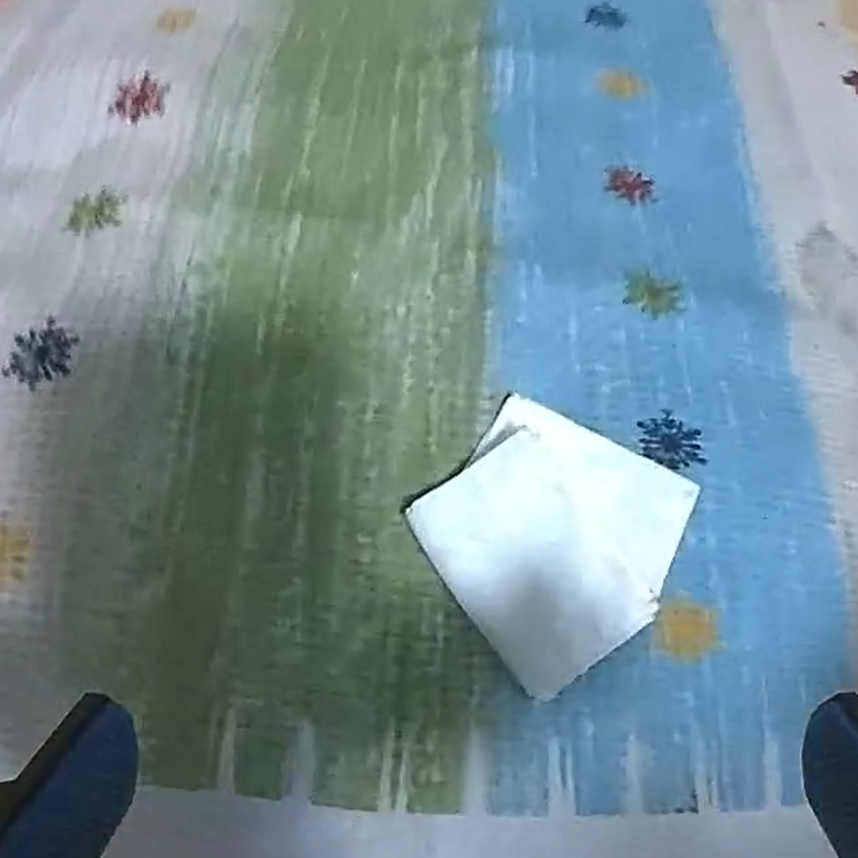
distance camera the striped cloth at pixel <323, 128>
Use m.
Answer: Depth: 0.281 meters.
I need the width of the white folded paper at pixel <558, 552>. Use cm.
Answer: roughly 6.9 centimeters
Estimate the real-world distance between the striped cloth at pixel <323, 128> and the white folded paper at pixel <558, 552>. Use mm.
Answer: I get 177 millimeters.
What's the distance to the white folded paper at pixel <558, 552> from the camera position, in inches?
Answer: Approximately 8.9 inches.
